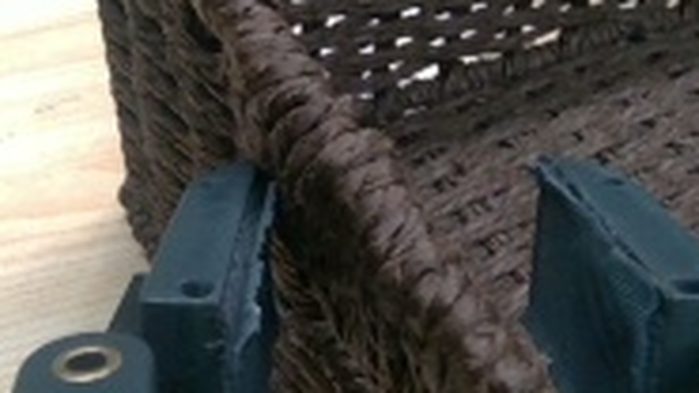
[INFO] 3D dist pixel (689,47) to pixel (379,262) (millimetres): 231
[INFO] farther of pixel (107,153) and pixel (689,47): pixel (689,47)
[INFO] camera proximity pixel (655,126) vs pixel (379,262): pixel (379,262)
[INFO] pixel (477,221) distance to camera (millimetres): 221
[INFO] pixel (595,383) range from camera (millimetres): 89
[INFO] pixel (477,221) ↔ pixel (595,383) distance (millimetres): 134
[INFO] distance from camera to pixel (164,134) (millimetres): 171
[INFO] 3D dist pixel (164,134) to pixel (107,153) (millimetres): 76
